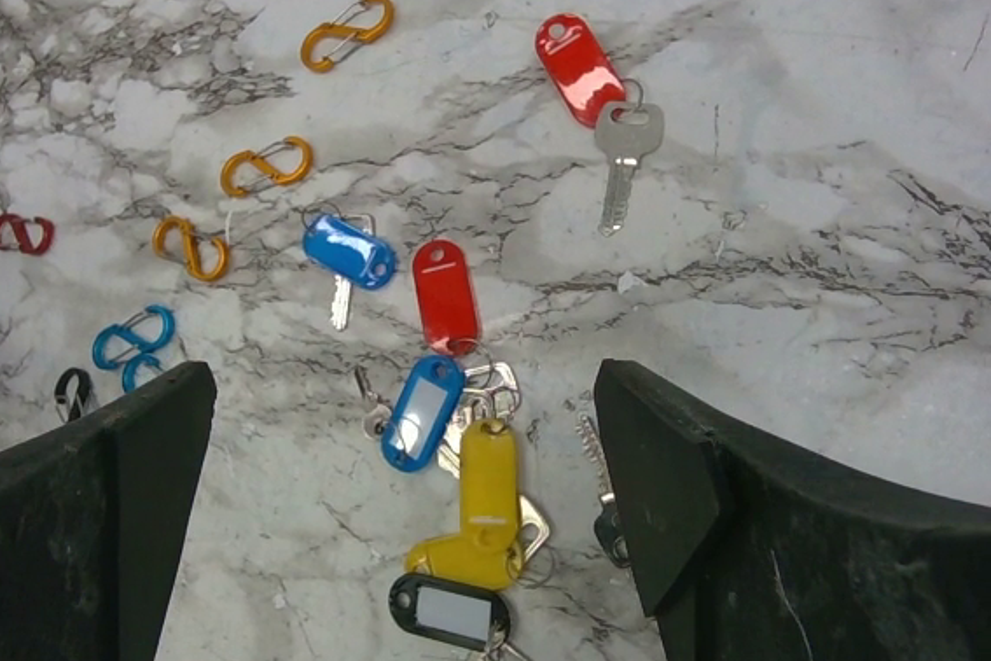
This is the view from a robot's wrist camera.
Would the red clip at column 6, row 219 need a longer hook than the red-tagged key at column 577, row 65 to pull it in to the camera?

Yes

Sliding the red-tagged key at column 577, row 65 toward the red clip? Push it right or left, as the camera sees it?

Left

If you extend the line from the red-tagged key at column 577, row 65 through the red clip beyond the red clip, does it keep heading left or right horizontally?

Left

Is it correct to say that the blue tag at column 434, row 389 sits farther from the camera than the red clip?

No

